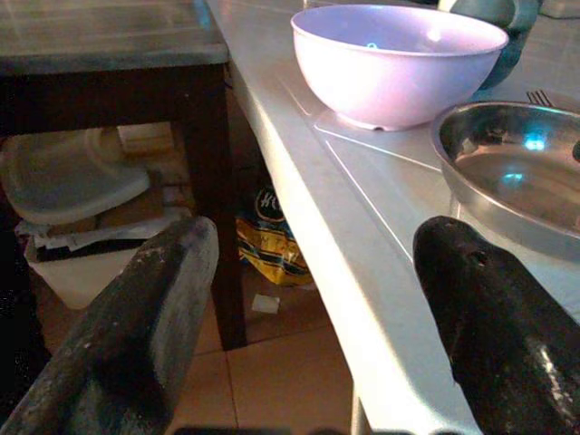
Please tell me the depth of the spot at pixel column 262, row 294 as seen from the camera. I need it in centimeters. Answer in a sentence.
Looking through the camera, the spot at pixel column 262, row 294 is about 92.0 cm away.
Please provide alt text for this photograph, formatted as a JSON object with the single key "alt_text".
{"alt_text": "View between two dark gripper fingers of a pale table holding tableware, with a tiled floor and stored items visible beneath a darker table nearby."}
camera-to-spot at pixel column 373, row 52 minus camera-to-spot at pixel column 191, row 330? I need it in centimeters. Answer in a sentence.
Measured from the camera, the spot at pixel column 373, row 52 sits behind the spot at pixel column 191, row 330 by 13.4 cm.
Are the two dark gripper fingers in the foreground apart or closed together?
The two gripper fingers are apart.
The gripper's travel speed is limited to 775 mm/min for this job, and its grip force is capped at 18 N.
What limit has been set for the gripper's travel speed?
The gripper's travel speed is limited to 775 mm/min.
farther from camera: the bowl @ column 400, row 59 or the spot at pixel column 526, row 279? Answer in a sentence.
For the bowl @ column 400, row 59 versus the spot at pixel column 526, row 279, the deeper object is the bowl @ column 400, row 59.
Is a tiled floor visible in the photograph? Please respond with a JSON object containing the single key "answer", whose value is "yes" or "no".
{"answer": "yes"}
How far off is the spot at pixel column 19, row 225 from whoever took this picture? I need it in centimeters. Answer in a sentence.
The spot at pixel column 19, row 225 is at a depth of 76.1 cm.
